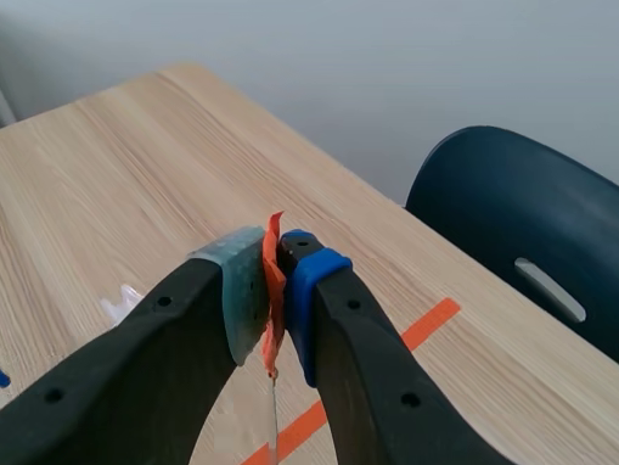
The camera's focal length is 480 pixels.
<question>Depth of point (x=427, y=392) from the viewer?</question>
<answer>Roughly 6.7 centimetres from the viewpoint.</answer>
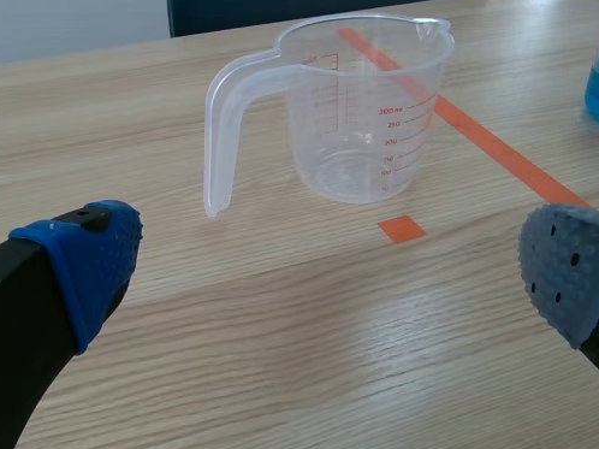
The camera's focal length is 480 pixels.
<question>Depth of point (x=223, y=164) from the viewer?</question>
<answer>Roughly 25.0 centimetres from the viewpoint.</answer>
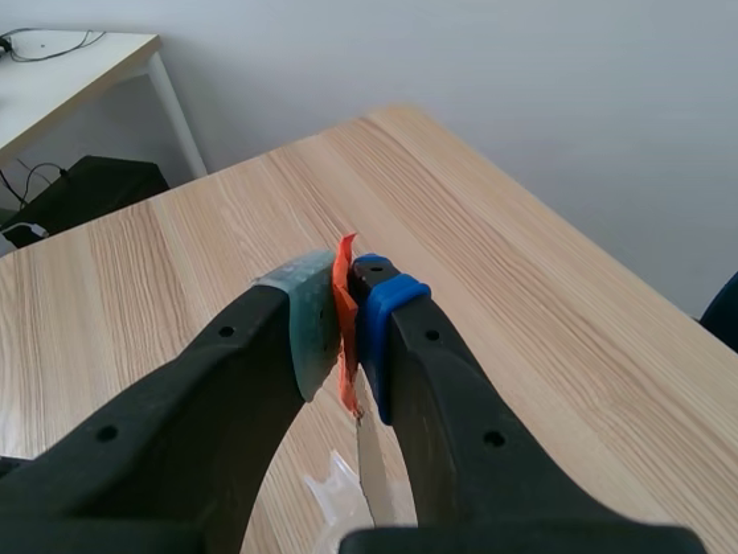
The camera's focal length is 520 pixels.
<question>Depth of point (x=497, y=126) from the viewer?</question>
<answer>Roughly 100.8 centimetres from the viewpoint.</answer>
